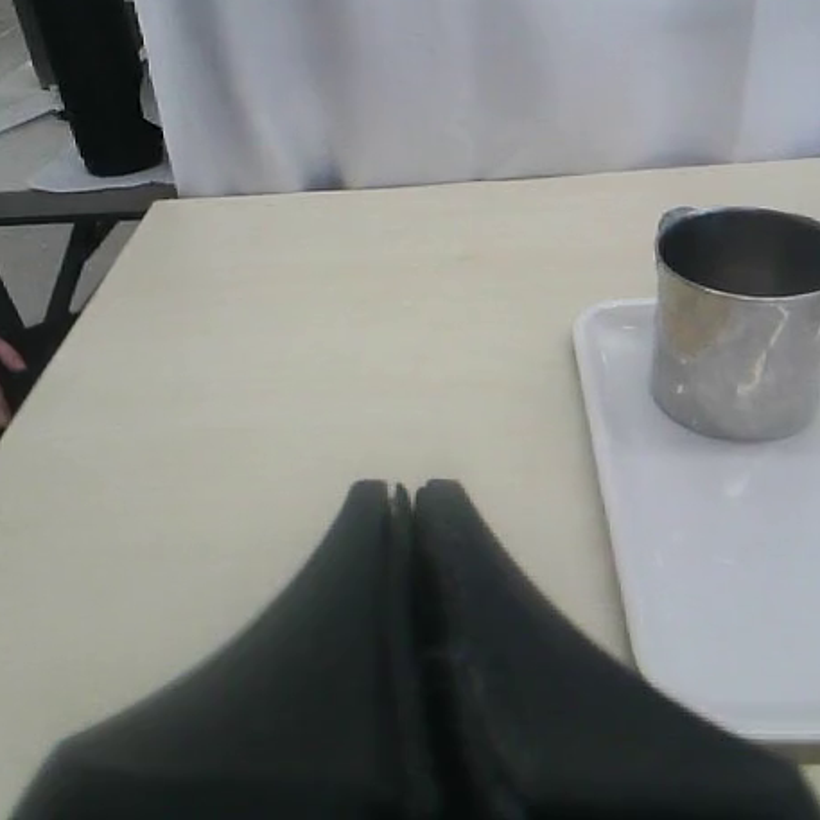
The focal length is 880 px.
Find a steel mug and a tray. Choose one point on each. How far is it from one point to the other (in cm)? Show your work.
Steel mug: at (750, 277), depth ≈ 44.7 cm
Tray: at (806, 573), depth ≈ 35.4 cm
Difference in the image plane ≈ 12.6 cm
Depth difference = 44.7 − 35.4 = 9.3 cm
Distance = √(difference in the image plane² + depth difference²) = √(12.6² + 9.3²) = 15.7 cm
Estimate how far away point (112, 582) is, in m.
0.386
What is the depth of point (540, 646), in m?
0.075
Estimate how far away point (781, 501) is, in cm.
38.7
